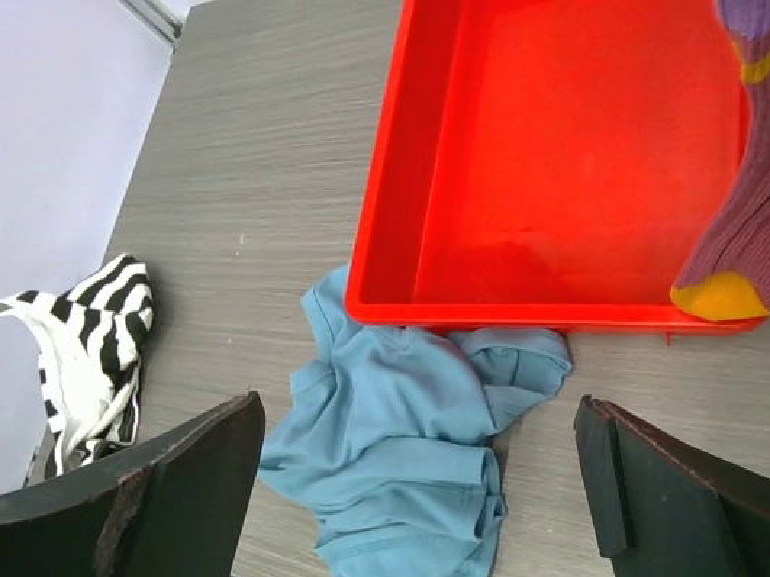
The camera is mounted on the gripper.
Operator: Is the red tray seen at <561, 138> left or right of the fingertips from this viewpoint?
Robot: Right.
Operator: Would the fingertips stop short of the red tray seen at <561, 138> with the gripper advancing 300 millimetres?
Robot: Yes.
